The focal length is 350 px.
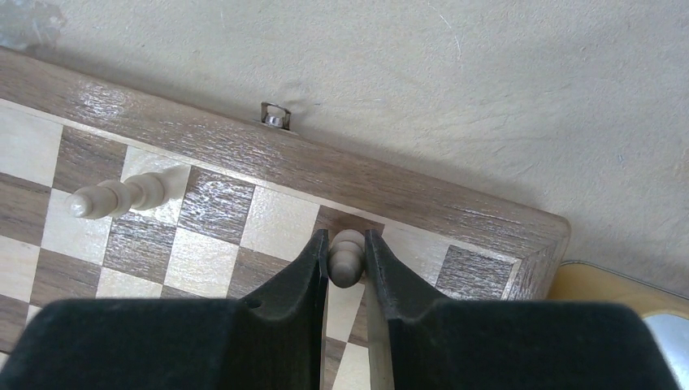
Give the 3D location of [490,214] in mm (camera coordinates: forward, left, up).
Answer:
(158, -62, -6)

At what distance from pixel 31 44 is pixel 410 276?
0.730ft

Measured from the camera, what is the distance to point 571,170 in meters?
0.178

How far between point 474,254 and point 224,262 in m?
0.115

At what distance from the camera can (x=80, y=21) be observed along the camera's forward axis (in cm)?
17.7

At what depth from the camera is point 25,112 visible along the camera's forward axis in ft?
0.520

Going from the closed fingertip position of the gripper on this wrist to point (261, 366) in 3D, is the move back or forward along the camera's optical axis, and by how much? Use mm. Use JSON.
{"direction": "back", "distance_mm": 104}

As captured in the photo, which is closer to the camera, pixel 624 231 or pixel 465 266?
pixel 465 266

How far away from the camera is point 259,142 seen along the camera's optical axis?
157mm

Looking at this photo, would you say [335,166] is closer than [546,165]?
Yes

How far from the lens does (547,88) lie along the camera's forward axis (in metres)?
0.174

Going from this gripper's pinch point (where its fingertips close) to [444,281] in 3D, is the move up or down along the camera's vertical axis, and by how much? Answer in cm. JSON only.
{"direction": "down", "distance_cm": 2.2}

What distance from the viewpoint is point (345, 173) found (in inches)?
6.21

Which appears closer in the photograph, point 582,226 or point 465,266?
point 465,266

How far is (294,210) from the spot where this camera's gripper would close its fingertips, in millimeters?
29

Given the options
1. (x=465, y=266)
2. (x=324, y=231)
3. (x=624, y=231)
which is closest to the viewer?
(x=324, y=231)

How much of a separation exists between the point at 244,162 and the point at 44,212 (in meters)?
0.100

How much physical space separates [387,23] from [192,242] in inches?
5.53

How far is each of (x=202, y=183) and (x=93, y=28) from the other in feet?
0.338

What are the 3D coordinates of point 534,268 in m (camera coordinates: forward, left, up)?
(0.160, -0.084, -0.031)

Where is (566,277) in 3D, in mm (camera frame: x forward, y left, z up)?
(173, -106, -38)

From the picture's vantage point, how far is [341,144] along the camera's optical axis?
18.0 centimetres

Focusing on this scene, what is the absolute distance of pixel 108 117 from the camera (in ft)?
0.518

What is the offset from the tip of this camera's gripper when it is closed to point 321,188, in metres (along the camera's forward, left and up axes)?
(0.009, 0.012, 0.021)

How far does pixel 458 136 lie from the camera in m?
0.178

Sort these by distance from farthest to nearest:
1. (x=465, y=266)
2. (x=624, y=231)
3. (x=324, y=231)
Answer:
(x=624, y=231)
(x=465, y=266)
(x=324, y=231)

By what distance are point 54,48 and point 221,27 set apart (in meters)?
0.088
